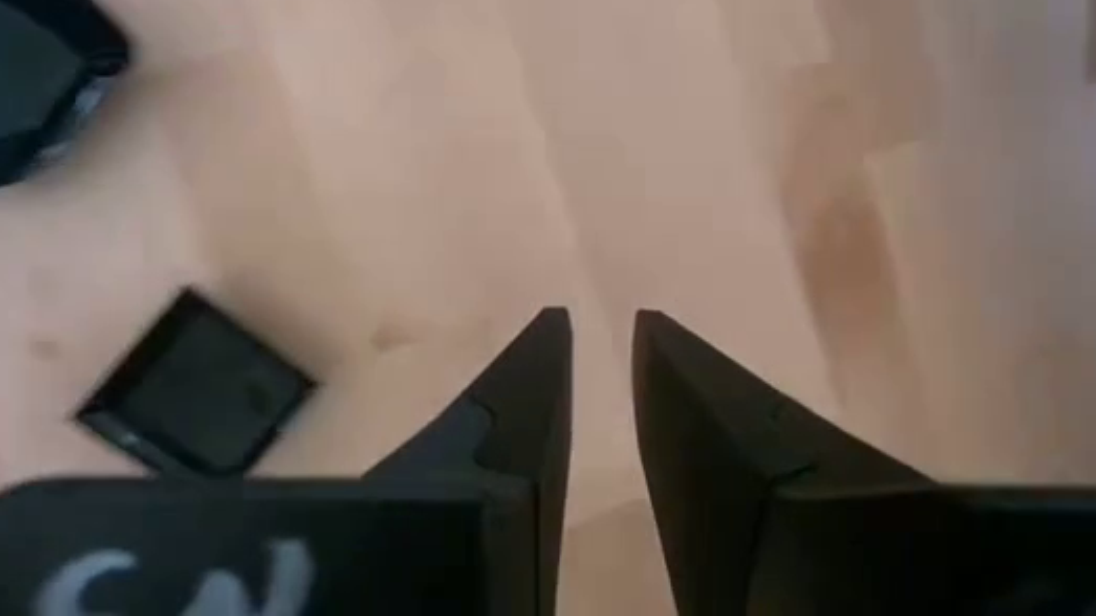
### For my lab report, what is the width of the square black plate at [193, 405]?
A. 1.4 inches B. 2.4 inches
B

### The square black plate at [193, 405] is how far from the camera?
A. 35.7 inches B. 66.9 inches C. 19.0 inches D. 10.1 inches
D

